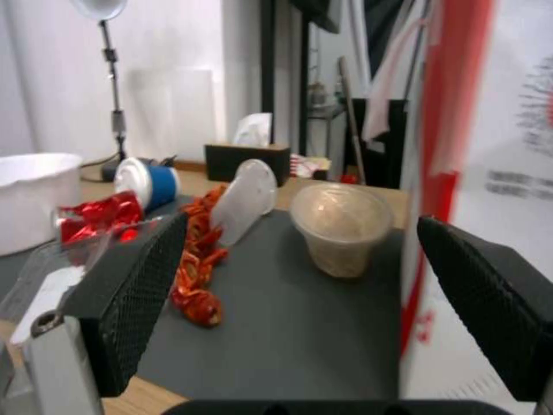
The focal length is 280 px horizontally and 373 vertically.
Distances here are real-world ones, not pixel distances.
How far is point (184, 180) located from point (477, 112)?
2.491ft

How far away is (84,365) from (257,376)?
0.749 ft

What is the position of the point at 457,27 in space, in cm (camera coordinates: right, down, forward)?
(11.6, -8.7, 17.7)

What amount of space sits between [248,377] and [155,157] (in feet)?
2.86

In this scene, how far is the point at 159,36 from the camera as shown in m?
0.88

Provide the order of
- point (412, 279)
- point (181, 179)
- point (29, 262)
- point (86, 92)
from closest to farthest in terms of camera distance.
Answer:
1. point (412, 279)
2. point (29, 262)
3. point (181, 179)
4. point (86, 92)

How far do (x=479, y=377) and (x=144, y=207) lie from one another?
559mm

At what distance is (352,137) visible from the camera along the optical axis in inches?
108.08

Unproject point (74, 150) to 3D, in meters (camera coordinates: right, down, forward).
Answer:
(-0.823, -0.176, 1.129)

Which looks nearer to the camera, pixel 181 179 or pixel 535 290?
pixel 535 290

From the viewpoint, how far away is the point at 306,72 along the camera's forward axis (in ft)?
4.62

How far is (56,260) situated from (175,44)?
62.6 centimetres

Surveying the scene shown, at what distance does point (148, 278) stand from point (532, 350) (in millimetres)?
106

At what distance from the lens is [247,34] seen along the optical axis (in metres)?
0.94

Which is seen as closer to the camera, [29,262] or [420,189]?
[420,189]

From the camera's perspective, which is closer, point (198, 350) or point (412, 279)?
point (412, 279)

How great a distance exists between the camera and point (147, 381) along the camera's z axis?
10.45 inches

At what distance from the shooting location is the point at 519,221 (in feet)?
0.53

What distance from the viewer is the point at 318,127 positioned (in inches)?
72.54

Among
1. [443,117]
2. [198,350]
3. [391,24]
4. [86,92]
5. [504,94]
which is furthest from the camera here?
[391,24]

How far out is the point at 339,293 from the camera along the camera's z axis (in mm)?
376

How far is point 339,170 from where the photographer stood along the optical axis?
2.73 m

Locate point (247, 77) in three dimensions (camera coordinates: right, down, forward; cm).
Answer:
(-10.2, -34.1, 97.0)
